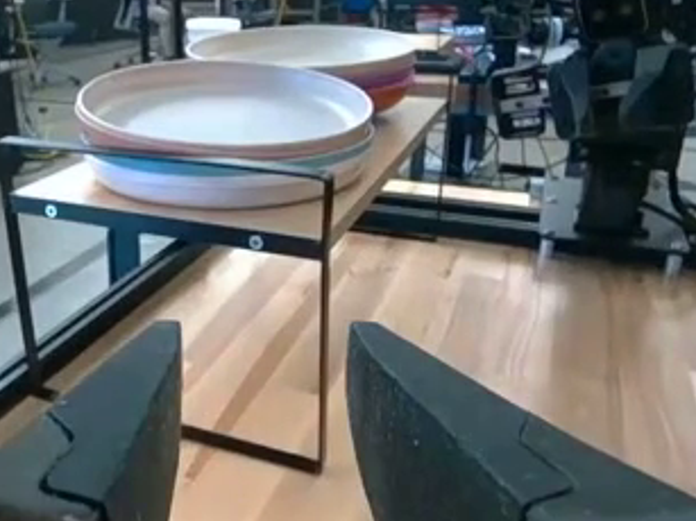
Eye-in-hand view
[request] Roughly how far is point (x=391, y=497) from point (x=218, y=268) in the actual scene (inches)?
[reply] 24.2
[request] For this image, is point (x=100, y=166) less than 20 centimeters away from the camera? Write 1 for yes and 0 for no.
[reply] 0
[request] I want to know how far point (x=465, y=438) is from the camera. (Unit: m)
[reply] 0.074
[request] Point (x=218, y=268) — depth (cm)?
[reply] 69.0
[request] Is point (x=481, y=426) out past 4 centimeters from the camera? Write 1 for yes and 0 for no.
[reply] 1
